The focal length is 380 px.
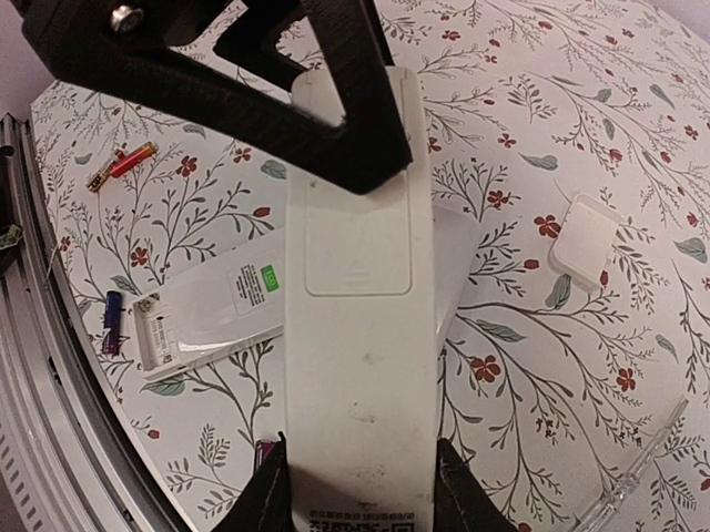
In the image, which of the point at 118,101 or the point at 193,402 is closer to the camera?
the point at 193,402

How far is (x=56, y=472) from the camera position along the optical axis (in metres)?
0.180

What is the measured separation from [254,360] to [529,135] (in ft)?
0.764

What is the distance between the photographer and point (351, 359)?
81 millimetres

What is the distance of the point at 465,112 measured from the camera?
0.250 m

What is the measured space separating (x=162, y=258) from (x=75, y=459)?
15.7cm

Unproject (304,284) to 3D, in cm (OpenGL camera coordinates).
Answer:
(-1.2, -0.5, -8.4)

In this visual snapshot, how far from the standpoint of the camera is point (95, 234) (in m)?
0.249

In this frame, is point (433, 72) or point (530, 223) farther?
point (433, 72)

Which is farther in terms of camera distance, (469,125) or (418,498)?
(469,125)

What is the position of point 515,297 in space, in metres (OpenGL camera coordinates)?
(0.088, -0.019, -0.198)

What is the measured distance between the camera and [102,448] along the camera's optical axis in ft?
0.614

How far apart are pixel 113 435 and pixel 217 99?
0.752 ft

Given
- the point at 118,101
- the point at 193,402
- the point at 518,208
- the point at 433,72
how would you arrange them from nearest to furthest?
1. the point at 193,402
2. the point at 518,208
3. the point at 433,72
4. the point at 118,101

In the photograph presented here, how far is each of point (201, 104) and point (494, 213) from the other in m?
0.190

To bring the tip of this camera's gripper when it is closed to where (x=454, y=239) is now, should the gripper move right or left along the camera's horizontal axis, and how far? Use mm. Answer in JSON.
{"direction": "right", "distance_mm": 50}

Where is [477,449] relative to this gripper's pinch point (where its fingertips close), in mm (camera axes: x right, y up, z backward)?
(60, -42, -77)

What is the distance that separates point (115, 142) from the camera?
28.6cm

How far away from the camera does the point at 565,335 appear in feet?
0.612

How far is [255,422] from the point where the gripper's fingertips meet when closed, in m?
0.116

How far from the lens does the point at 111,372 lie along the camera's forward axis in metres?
0.206

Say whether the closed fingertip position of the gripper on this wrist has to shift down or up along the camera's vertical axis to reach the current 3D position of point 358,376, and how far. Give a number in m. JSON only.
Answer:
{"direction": "up", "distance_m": 0.028}

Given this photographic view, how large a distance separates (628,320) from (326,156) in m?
0.207

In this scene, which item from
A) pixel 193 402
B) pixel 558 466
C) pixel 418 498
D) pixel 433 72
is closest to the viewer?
pixel 418 498

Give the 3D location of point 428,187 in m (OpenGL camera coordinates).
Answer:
(0.017, 0.018, -0.085)

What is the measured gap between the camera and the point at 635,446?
0.513 ft

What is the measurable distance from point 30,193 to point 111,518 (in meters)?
0.317
